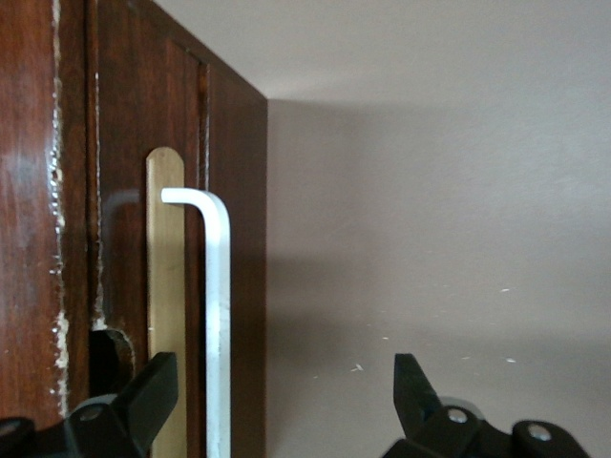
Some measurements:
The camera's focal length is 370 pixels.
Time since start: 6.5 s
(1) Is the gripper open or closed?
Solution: The gripper is open, with its fingers apart.
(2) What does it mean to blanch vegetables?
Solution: Boil briefly, then chill in ice water
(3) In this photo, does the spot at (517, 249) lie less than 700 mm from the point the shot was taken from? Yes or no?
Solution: Yes.
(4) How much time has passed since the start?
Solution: 6.5 seconds have passed since the start.
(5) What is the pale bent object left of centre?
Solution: A handle
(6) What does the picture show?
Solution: A dark brown wooden panel with a silvery-white handle on a tan strip, beside a plain greyish wall, with black gripper fingers at the bottom.
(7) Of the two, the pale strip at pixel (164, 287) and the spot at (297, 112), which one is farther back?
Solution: The spot at (297, 112).
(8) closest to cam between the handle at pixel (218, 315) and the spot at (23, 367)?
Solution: The spot at (23, 367).
